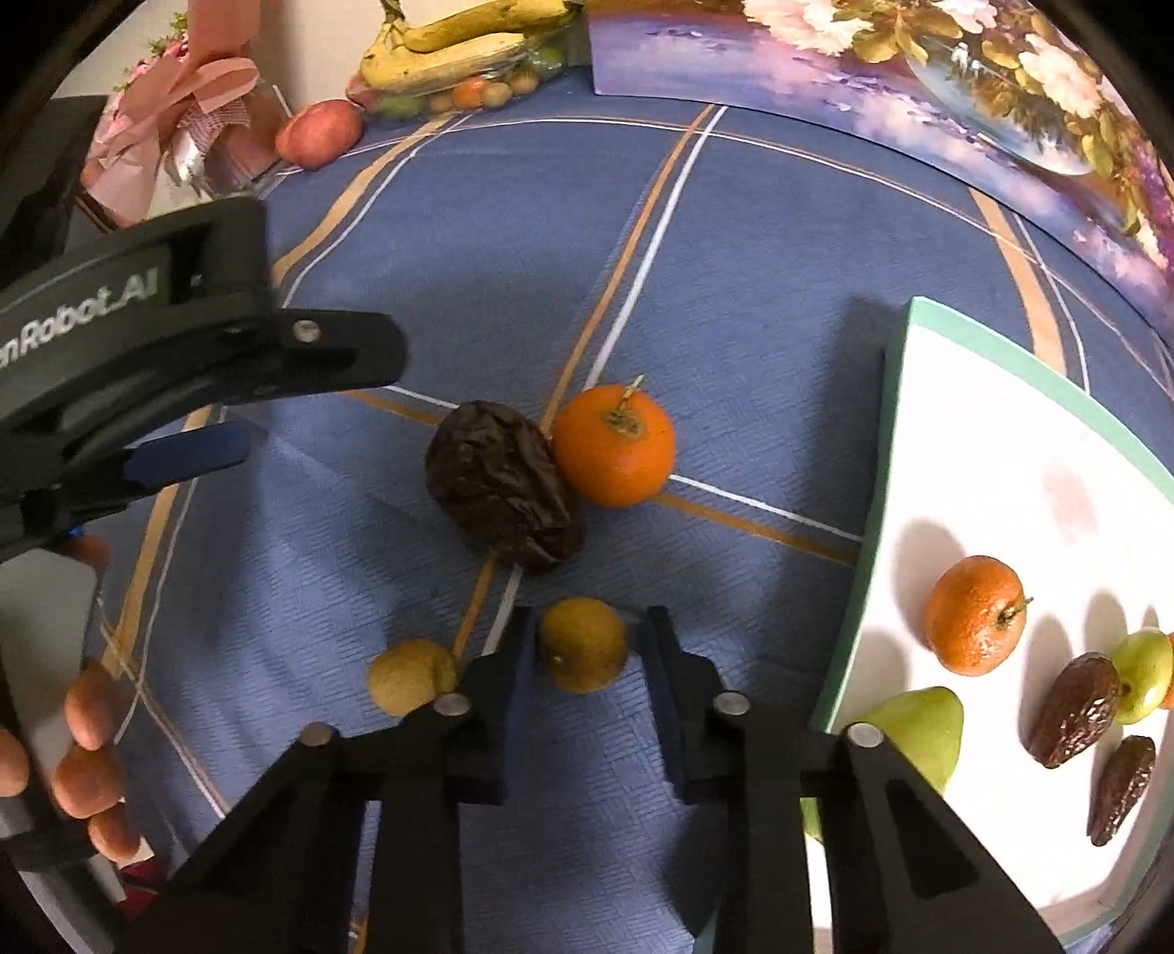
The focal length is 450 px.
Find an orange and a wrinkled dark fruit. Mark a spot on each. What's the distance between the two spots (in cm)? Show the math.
Orange: at (614, 449), depth ≈ 11.5 cm
Wrinkled dark fruit: at (505, 486), depth ≈ 11.7 cm
Difference in the image plane ≈ 3.0 cm
Depth difference = 11.7 − 11.5 = 0.2 cm
Total distance = √(difference in the image plane² + depth difference²) = √(3.0² + 0.2²) = 3.0 cm
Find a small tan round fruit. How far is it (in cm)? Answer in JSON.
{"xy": [585, 646], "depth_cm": 10.9}
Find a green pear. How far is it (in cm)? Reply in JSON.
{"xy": [920, 729], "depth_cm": 7.6}
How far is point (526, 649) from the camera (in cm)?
10.3
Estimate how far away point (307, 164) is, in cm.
27.2
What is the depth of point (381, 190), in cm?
22.9
